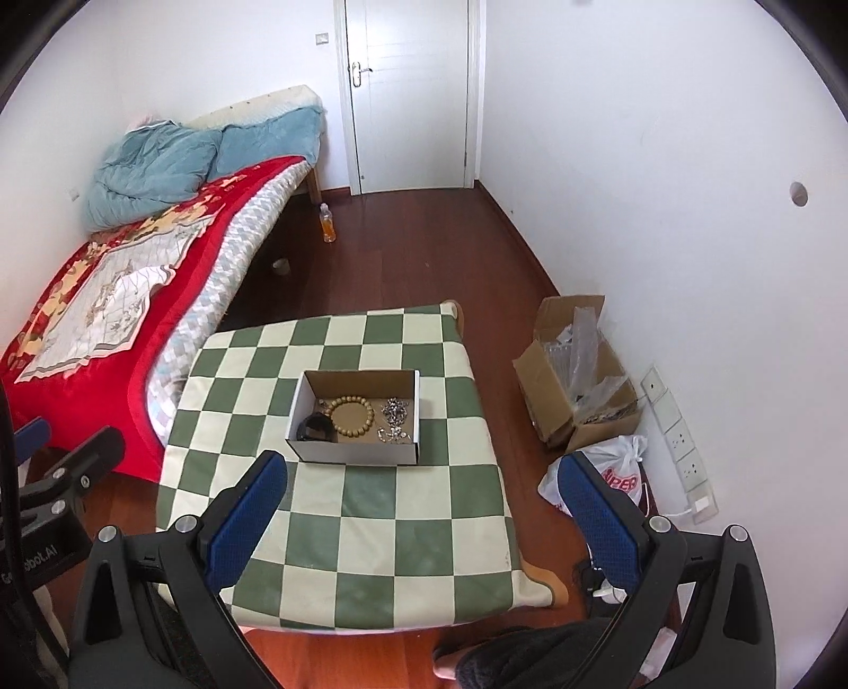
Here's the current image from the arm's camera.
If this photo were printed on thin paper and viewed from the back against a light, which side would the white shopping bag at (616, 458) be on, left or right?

left

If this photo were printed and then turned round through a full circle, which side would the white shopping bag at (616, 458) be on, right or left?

right

